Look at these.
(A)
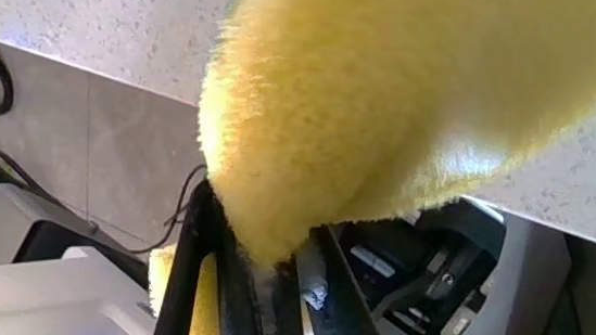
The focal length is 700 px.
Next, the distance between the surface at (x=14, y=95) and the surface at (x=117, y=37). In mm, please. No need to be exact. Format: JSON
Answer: {"answer_mm": 1609}
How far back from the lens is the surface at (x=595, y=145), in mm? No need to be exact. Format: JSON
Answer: {"answer_mm": 302}
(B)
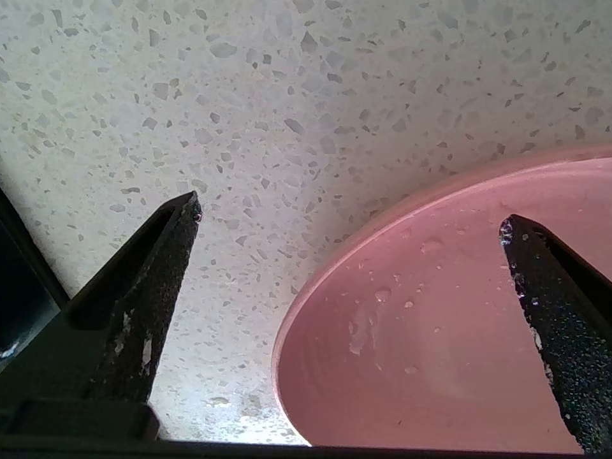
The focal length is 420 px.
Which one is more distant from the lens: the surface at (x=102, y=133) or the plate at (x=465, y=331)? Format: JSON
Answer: {"answer": "plate at (x=465, y=331)"}
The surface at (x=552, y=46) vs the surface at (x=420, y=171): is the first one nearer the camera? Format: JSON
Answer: {"answer": true}
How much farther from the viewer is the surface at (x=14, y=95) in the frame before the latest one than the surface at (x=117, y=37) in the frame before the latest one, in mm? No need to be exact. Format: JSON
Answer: {"answer_mm": 1453}
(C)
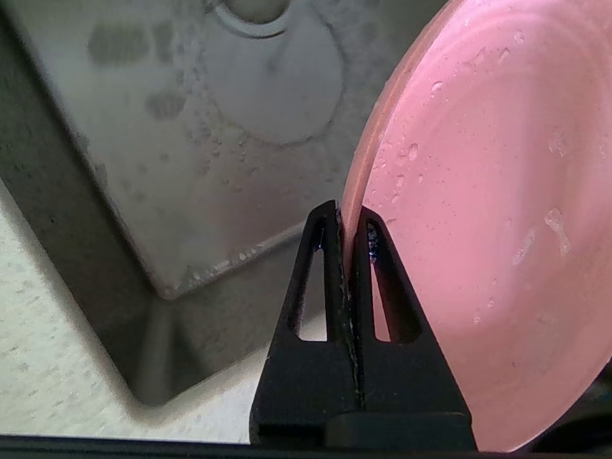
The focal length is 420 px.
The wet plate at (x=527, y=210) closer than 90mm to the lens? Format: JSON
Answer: {"answer": false}
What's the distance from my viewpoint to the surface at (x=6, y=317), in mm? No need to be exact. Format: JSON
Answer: {"answer_mm": 201}
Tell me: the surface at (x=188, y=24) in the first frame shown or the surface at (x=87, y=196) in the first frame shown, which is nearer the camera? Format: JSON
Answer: {"answer": "surface at (x=188, y=24) in the first frame shown"}
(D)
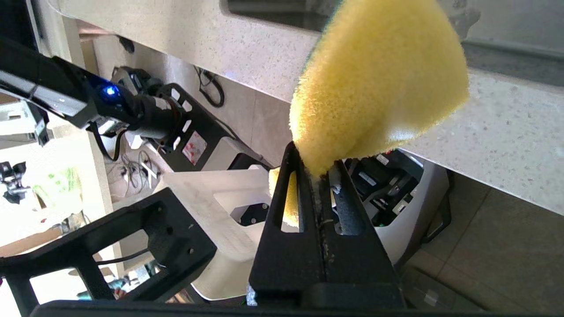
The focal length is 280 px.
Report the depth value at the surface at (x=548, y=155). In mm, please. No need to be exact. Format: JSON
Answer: {"answer_mm": 245}
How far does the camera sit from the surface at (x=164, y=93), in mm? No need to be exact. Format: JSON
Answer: {"answer_mm": 640}
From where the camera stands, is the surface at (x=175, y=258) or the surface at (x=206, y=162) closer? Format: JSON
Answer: {"answer": "surface at (x=175, y=258)"}
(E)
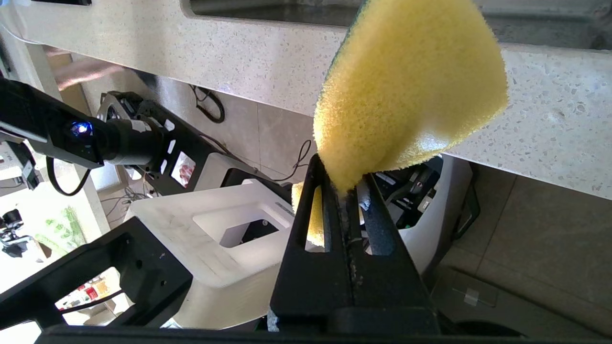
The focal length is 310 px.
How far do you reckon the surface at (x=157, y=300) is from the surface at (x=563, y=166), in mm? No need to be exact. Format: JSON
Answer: {"answer_mm": 341}
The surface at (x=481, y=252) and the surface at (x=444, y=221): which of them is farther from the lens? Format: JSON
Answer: {"answer": "surface at (x=481, y=252)"}
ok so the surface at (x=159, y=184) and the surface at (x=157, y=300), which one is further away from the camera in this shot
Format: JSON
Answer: {"answer": "surface at (x=159, y=184)"}
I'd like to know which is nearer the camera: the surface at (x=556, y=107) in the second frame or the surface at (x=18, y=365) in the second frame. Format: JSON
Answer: {"answer": "surface at (x=18, y=365) in the second frame"}
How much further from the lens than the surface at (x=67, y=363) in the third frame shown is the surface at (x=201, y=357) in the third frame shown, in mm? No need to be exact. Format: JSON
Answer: {"answer_mm": 53}
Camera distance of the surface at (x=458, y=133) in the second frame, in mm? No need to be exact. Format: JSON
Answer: {"answer_mm": 127}
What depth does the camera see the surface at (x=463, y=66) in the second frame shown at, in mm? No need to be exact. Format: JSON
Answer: {"answer_mm": 117}
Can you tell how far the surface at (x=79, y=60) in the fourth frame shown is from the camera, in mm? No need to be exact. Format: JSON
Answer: {"answer_mm": 1032}
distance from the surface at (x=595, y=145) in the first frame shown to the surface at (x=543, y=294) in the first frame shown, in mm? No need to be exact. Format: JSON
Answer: {"answer_mm": 776}
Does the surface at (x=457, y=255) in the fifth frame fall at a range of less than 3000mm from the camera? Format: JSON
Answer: {"answer": true}
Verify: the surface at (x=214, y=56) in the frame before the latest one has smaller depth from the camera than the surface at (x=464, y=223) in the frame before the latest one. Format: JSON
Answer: {"answer": true}
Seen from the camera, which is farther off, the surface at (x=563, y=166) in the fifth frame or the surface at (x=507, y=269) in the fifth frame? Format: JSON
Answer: {"answer": "surface at (x=507, y=269) in the fifth frame"}
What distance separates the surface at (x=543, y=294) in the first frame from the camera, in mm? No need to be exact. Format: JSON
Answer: {"answer_mm": 1024}
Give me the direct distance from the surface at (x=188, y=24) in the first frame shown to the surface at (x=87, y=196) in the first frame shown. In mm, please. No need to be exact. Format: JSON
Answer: {"answer_mm": 1517}
